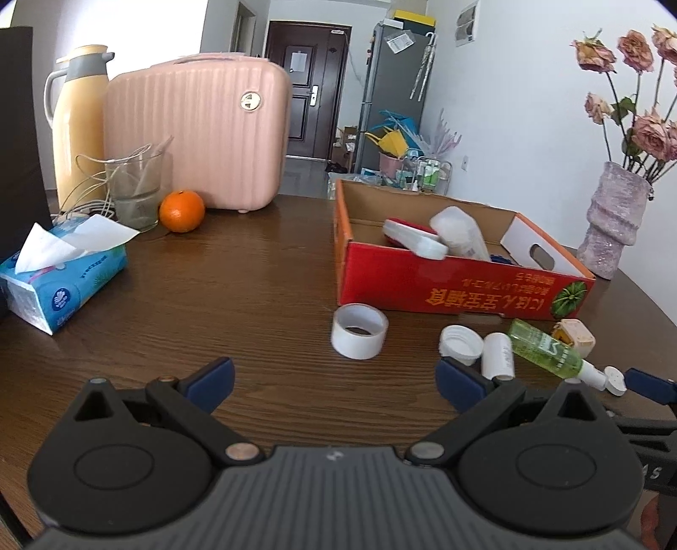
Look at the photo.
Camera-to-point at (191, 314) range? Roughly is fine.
roughly 26cm
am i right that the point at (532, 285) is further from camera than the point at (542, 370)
yes
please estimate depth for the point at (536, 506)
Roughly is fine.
roughly 4cm
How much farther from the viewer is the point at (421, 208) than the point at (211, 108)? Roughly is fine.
roughly 12cm
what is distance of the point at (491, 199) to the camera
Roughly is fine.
roughly 140cm
